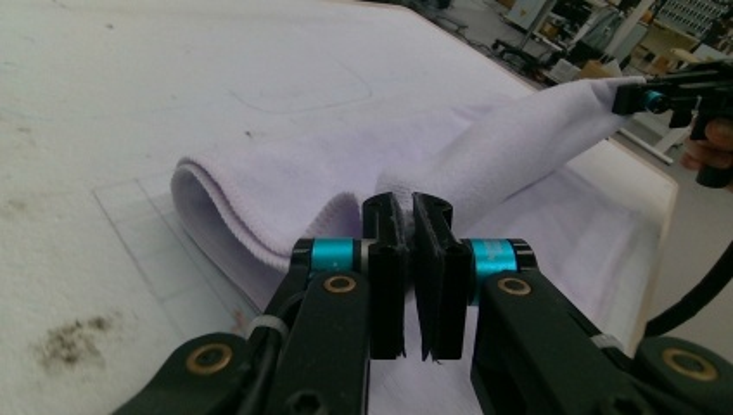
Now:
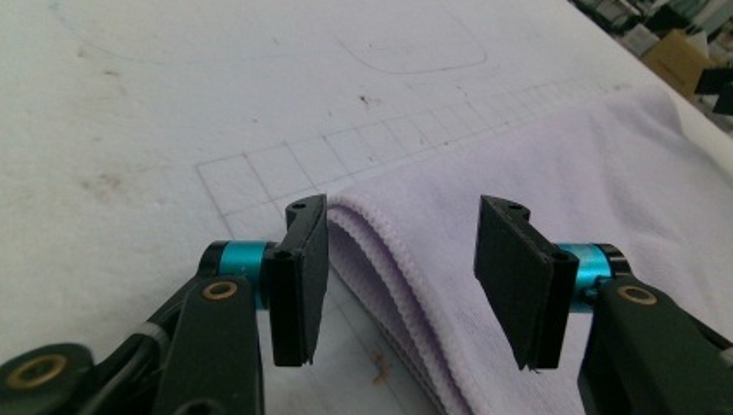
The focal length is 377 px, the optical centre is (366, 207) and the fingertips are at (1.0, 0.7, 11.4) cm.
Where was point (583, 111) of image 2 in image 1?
[448, 118]
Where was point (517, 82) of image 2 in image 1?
[398, 110]
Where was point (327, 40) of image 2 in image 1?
[221, 92]
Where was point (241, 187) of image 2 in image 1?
[130, 203]
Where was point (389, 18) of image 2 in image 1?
[282, 71]
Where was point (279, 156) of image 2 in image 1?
[166, 179]
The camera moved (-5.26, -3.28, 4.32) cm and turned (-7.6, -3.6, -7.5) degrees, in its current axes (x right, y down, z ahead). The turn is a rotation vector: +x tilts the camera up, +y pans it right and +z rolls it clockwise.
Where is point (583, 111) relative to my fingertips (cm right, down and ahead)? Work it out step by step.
Same point in image 1: (448, 118)
Lens distortion: small
Without the rotation = (448, 118) rotated by (7.6, 3.6, 7.5) degrees = (492, 75)
Parallax in x = 492 - 583 = -91 px
Pixels from centre = 492 - 366 = 126 px
Depth = (focal length * move right - pixels from centre * move ahead) / parallax = (377 * (-5.26) - 126 * 4.32) / (-91) = (-1983.02 - 544.32) / (-91) = -2527.34 / (-91) = 27.8 cm
Right of the camera: about 16.2 cm
Down from the camera: about -7.1 cm
From the fingertips = (right, down, depth) - fingertips = (16.2, -7.1, 27.8) - (1.0, 0.7, 11.4) = (15.2, -7.8, 16.4) cm
Between the fingers? no
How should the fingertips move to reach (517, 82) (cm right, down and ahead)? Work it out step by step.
Same point in image 1: (398, 110)
Lens distortion: small
Without the rotation = (398, 110) rotated by (7.6, 3.6, 7.5) degrees = (440, 60)
Parallax in x = 440 - 517 = -77 px
Pixels from centre = 440 - 366 = 74 px
Depth = (focal length * move right - pixels from centre * move ahead) / parallax = (377 * (-5.26) - 74 * 4.32) / (-77) = (-1983.02 - 319.68) / (-77) = -2302.7 / (-77) = 29.9 cm
Right of the camera: about 12.1 cm
Down from the camera: about -10.0 cm
From the fingertips = (right, down, depth) - fingertips = (12.1, -10.0, 29.9) - (1.0, 0.7, 11.4) = (11.1, -10.7, 18.5) cm
Between the fingers? no
